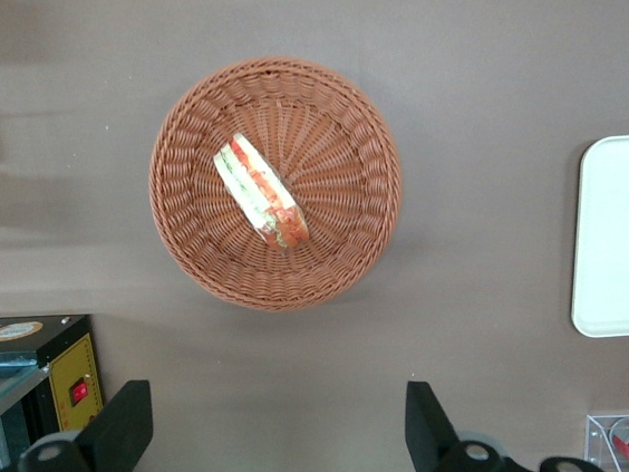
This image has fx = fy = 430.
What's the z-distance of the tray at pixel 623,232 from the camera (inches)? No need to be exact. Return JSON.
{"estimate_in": 22}
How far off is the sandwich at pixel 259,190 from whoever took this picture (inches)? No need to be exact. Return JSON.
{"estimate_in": 18}
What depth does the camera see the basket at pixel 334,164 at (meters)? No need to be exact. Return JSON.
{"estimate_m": 0.54}
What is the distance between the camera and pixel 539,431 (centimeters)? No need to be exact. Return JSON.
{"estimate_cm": 62}
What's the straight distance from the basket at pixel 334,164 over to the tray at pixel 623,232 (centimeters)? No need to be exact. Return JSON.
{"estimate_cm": 39}
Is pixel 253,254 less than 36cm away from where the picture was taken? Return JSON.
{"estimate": false}
